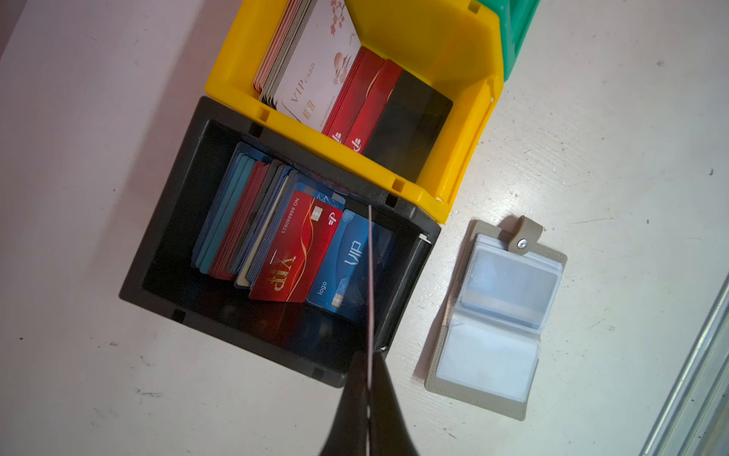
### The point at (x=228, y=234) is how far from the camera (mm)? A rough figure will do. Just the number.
187

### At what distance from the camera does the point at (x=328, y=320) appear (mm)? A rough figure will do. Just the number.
222

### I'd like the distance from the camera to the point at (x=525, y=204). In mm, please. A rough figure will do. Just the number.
252

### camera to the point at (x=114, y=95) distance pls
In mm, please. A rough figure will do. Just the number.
213

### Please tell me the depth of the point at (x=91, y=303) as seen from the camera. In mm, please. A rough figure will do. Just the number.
220

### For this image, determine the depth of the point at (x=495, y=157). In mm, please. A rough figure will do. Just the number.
246

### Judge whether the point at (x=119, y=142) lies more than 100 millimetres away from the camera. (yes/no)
Yes

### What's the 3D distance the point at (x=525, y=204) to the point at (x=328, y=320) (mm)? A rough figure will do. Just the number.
215

